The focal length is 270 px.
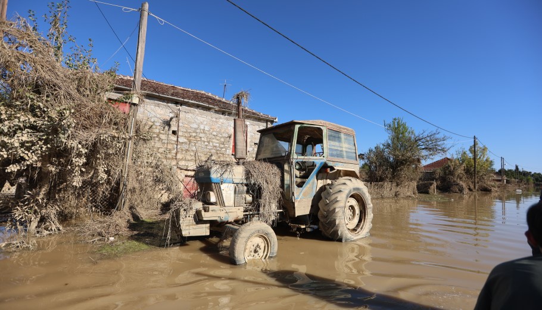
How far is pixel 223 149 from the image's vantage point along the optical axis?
12.0m

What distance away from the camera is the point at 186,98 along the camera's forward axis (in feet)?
38.3

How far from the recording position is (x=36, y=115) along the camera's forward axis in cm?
456

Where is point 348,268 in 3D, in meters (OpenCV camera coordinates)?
(1.08, 1.58, 3.80)

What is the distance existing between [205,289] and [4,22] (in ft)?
17.5

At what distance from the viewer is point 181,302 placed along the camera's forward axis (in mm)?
2652

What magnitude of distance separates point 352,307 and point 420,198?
54.4 ft

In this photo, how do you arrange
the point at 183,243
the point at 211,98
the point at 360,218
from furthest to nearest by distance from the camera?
the point at 211,98 → the point at 360,218 → the point at 183,243

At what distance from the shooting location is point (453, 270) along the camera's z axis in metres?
3.79

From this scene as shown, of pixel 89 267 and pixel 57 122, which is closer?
pixel 89 267

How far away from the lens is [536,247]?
1.30m

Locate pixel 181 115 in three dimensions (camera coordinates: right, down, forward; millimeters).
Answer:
(-3552, -1569, 10797)

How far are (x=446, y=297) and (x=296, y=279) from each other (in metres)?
1.63

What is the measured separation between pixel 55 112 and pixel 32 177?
168cm

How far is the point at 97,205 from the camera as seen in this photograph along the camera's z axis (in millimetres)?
6168

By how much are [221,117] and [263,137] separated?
21.1ft

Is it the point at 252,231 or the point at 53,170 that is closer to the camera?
the point at 252,231

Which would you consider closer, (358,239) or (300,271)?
(300,271)

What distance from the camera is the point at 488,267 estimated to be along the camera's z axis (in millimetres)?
3912

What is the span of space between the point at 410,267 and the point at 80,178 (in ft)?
19.0

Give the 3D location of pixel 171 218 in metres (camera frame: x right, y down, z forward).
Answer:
(-1.53, 0.97, 4.19)

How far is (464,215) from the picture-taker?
9266 mm

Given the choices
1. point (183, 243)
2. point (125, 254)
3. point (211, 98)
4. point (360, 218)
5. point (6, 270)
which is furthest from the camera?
point (211, 98)
